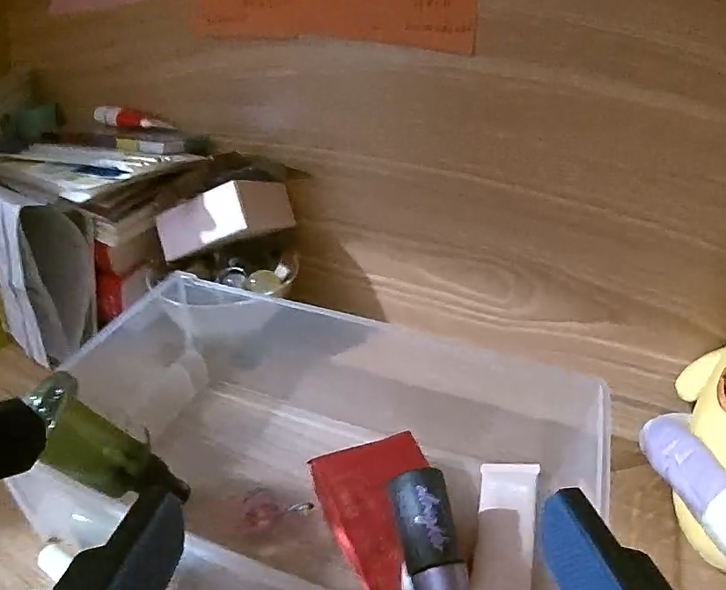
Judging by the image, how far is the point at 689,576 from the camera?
0.23 meters

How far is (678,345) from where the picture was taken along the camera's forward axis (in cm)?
32.1

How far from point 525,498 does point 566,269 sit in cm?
15.1

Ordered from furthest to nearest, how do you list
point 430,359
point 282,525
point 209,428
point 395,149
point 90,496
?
1. point 395,149
2. point 209,428
3. point 430,359
4. point 282,525
5. point 90,496

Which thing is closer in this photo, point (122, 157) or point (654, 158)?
point (654, 158)

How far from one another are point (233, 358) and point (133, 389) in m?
0.07

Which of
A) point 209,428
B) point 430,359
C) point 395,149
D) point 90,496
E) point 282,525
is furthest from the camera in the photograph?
point 395,149

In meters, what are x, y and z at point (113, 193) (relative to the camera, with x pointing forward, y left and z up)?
(0.331, 0.165, 0.071)

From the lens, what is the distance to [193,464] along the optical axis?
0.946ft

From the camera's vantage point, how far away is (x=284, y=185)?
1.291ft

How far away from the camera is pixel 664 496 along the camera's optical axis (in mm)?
278

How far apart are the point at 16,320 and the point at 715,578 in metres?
0.50

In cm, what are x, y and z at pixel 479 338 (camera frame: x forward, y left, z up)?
(38.4, -8.3, -3.0)

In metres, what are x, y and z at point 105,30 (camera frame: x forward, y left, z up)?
(0.393, 0.219, 0.235)

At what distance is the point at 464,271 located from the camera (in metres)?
0.37

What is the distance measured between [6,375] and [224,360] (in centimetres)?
18.1

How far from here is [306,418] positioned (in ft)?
1.07

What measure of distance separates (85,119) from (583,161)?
0.42 m

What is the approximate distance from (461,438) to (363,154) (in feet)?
0.64

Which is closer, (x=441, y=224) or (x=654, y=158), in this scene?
(x=654, y=158)

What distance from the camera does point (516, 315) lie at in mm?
366

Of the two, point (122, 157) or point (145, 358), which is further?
point (122, 157)

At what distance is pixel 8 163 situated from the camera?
13.83 inches
